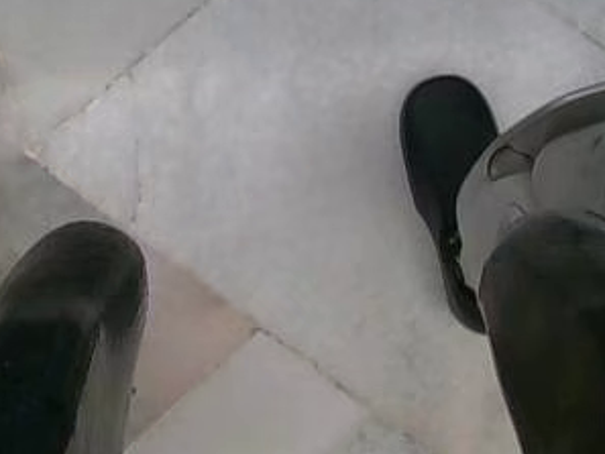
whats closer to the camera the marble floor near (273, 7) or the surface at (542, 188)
the surface at (542, 188)
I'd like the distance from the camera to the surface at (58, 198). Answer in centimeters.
62.0 cm
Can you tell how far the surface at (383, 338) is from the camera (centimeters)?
62.3 cm
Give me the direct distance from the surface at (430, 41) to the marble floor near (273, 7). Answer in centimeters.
11.5 cm
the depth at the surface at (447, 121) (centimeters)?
57.6 cm
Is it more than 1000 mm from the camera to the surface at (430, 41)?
no
